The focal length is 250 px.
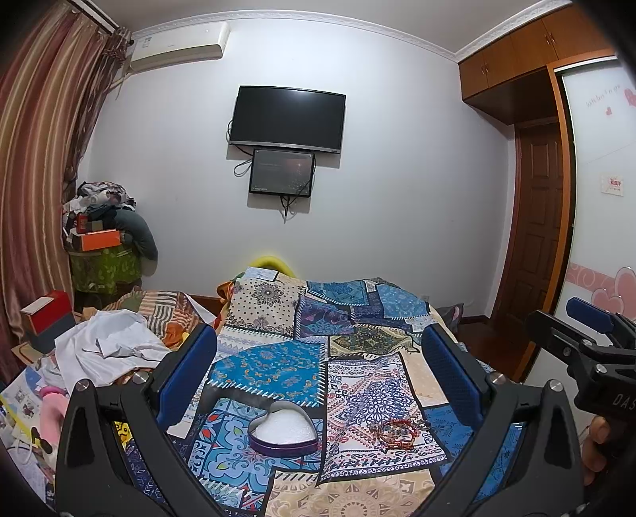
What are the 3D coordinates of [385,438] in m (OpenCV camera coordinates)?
(0.093, 0.255, 0.264)

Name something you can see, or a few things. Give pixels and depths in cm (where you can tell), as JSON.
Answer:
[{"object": "patchwork bedspread", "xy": [349, 330], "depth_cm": 68.6}, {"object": "wooden door", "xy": [540, 246]}, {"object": "red box", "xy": [43, 318]}, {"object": "purple heart-shaped box", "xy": [283, 434], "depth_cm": 28.3}, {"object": "piled stand", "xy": [103, 254]}]

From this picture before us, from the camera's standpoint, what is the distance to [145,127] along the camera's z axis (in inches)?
51.54

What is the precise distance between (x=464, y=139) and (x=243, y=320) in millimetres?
2084

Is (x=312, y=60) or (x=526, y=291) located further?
(x=526, y=291)

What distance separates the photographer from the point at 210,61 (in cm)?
126.8

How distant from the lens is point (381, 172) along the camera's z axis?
1.608 m

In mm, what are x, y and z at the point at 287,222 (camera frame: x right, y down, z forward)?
(-207, -228, 1609)

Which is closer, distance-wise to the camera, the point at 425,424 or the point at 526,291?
the point at 425,424

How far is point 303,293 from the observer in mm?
892

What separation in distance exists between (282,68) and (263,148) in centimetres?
67.5

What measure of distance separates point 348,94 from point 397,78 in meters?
0.460

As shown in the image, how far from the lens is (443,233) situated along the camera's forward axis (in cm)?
176.7

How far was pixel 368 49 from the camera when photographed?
4.518ft

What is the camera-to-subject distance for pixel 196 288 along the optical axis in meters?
1.620

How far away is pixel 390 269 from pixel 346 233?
44.5 centimetres

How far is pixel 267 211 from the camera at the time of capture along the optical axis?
1.577 metres

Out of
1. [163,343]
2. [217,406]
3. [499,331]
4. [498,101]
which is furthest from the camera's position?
[499,331]
